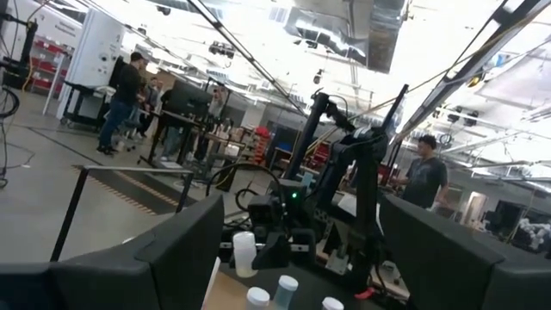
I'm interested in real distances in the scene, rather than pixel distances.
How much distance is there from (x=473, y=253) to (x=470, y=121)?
4.80 metres

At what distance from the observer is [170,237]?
7.0 centimetres

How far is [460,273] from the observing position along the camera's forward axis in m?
0.07

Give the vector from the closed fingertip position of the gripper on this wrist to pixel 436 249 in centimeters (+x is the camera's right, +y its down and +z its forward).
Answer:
(3.2, 0.5, -3.6)

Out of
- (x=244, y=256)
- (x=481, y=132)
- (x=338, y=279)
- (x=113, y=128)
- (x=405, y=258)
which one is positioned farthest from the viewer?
(x=481, y=132)

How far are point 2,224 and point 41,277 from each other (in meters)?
2.21

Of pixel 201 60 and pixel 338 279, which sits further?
pixel 201 60

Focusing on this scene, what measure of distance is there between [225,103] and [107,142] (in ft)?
5.96

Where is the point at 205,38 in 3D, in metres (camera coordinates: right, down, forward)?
(-1.142, -1.873, 4.362)

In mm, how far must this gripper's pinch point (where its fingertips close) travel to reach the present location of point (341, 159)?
486

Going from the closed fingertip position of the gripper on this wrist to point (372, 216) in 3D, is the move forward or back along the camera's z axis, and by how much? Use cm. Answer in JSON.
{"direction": "forward", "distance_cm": 51.5}

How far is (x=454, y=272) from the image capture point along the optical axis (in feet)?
0.22

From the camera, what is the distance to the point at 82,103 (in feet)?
11.90

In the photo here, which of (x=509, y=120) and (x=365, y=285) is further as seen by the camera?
(x=509, y=120)

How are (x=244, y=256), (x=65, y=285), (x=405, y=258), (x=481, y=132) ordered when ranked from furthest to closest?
(x=481, y=132)
(x=244, y=256)
(x=405, y=258)
(x=65, y=285)

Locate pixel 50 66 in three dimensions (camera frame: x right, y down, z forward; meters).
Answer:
(-2.890, -1.152, 3.499)

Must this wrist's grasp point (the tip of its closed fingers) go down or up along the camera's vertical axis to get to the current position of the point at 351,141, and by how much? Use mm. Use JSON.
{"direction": "up", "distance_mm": 53}

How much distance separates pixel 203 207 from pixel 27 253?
1.91 m

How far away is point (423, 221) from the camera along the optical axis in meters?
0.08

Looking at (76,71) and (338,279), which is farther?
(76,71)

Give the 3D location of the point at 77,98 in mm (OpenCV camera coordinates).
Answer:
(-2615, -770, 3605)

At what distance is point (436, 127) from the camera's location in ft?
13.29

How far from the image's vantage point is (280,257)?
393mm

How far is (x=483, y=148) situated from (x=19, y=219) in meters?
5.12

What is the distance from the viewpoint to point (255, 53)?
432.7 centimetres

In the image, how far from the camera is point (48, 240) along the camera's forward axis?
1570 millimetres

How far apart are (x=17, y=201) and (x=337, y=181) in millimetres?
2256
